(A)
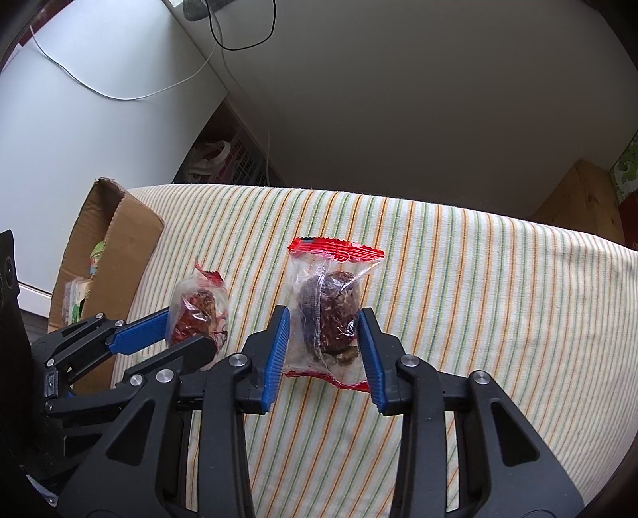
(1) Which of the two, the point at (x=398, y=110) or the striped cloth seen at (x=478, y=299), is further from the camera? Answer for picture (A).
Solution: The point at (x=398, y=110)
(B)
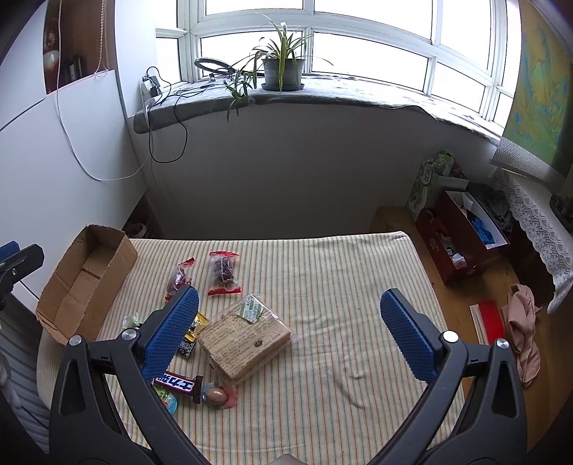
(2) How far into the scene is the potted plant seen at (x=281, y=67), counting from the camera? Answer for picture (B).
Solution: Approximately 0.51m
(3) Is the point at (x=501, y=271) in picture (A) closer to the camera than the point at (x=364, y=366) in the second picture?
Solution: Yes
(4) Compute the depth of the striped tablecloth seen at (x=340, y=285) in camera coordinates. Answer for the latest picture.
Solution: Approximately 0.35m
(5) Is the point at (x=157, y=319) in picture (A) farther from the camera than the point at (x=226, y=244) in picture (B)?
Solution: No
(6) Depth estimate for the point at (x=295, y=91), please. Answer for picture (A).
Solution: Approximately 0.49m
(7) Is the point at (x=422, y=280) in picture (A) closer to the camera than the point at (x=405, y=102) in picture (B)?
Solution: Yes
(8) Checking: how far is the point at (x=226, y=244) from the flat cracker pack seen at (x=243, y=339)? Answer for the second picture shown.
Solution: Approximately 0.20m
